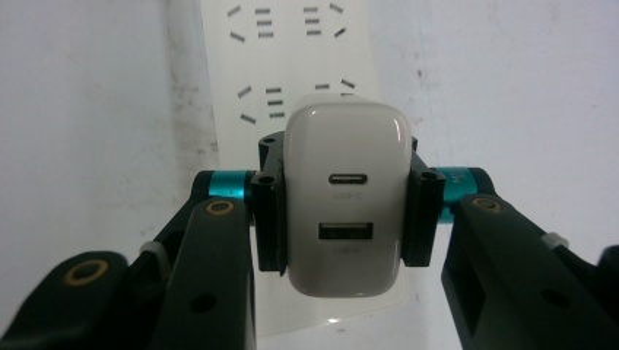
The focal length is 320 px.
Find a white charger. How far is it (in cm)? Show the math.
Location: (346, 139)
Opposite edges: (286, 196), (405, 196)
Size in pixels = 405 - 286 = 119 px
Actual size ≈ 2.8 cm
Distance = focal length * actual size / size in pixels = 320 * 2.8 / 119 = 7.5 cm
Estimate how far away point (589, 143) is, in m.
0.23
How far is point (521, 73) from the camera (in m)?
0.23
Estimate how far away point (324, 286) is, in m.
0.08
